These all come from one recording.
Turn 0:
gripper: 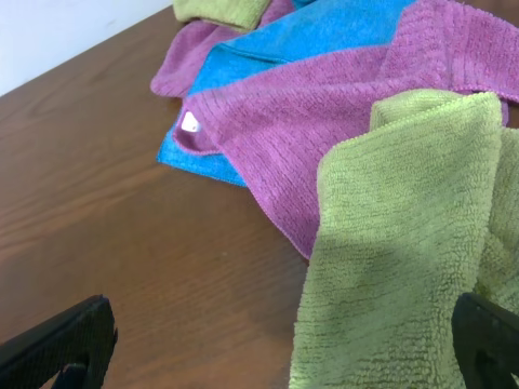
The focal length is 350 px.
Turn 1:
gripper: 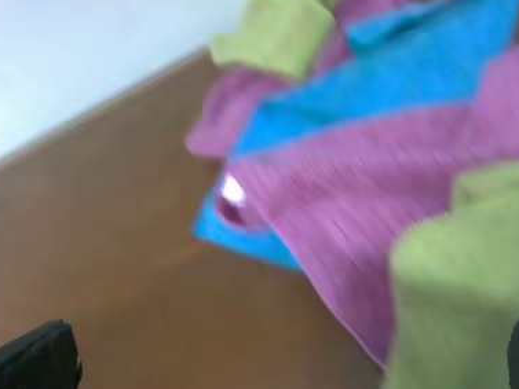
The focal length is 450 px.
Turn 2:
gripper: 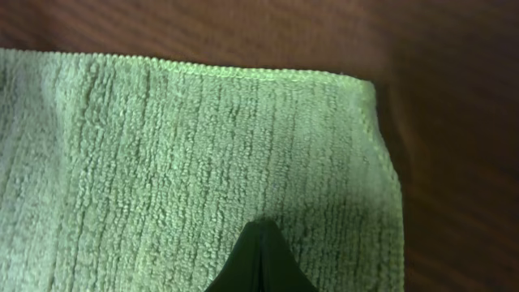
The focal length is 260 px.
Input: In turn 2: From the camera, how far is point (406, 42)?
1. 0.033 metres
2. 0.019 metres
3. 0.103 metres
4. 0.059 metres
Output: 3. 0.103 metres
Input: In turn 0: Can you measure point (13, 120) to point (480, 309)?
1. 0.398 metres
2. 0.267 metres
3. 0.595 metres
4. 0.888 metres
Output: 3. 0.595 metres
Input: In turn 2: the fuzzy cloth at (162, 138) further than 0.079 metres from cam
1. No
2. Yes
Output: 2. Yes
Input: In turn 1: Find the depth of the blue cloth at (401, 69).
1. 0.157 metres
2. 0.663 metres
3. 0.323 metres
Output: 3. 0.323 metres
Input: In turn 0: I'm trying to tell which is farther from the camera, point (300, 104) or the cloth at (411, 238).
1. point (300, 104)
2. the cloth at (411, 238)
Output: 1. point (300, 104)
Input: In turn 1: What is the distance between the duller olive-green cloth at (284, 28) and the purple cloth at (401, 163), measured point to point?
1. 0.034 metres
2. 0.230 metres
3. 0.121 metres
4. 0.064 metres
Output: 2. 0.230 metres
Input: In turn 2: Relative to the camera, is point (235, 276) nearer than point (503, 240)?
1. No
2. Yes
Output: 2. Yes
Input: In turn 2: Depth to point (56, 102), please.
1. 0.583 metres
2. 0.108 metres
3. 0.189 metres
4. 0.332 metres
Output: 2. 0.108 metres
